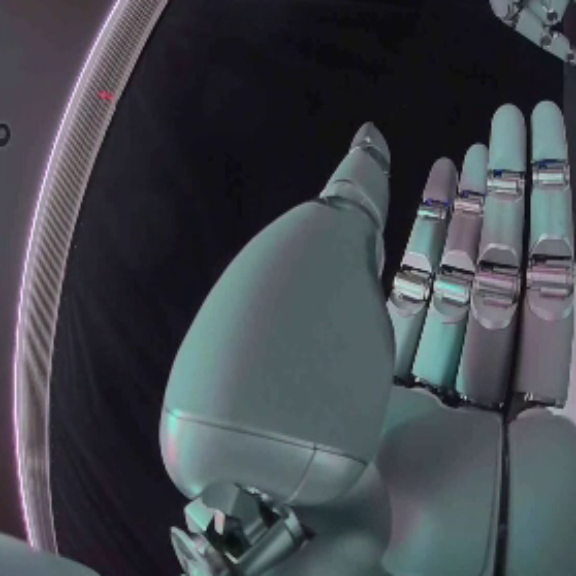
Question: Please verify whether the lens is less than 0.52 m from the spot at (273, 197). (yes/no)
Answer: No

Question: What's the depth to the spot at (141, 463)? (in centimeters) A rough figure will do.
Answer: Around 89 cm

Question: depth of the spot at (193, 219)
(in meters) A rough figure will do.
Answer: Around 0.88 m

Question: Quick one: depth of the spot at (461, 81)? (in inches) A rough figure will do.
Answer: Around 21 in

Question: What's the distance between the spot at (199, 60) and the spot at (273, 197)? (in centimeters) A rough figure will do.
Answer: Around 65 cm

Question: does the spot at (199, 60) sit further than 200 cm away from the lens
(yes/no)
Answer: No

